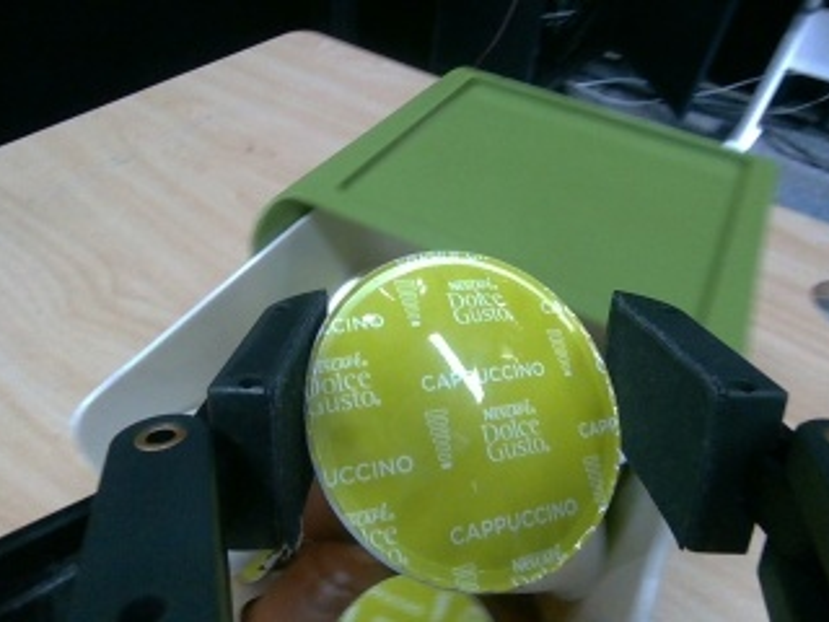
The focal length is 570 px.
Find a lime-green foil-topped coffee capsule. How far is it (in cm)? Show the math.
Position in the image: (462, 415)
Endpoints: (462, 255), (462, 589)
Size in the image = 589 - 255 = 334 px
Real size ≈ 4.9 cm
Distance = focal length · real size / size in the image = 570 · 4.9 / 334 = 8.4 cm
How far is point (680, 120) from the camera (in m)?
1.747
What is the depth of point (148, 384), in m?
0.157
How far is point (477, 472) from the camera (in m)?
0.077
